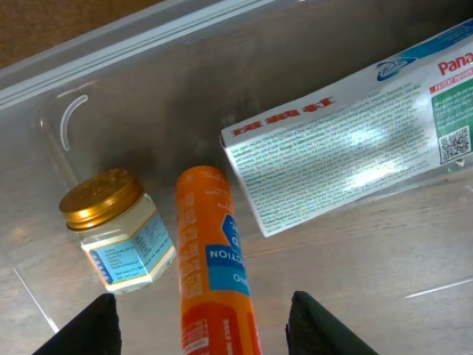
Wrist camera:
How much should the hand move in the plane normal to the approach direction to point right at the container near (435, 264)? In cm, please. 14.0 to the right, 7.1 down
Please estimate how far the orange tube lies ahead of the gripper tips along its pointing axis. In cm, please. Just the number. 7.9
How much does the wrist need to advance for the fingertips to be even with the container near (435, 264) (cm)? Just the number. 10.8
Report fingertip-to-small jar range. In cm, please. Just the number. 8.2
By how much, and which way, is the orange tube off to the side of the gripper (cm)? 0.3 to the left
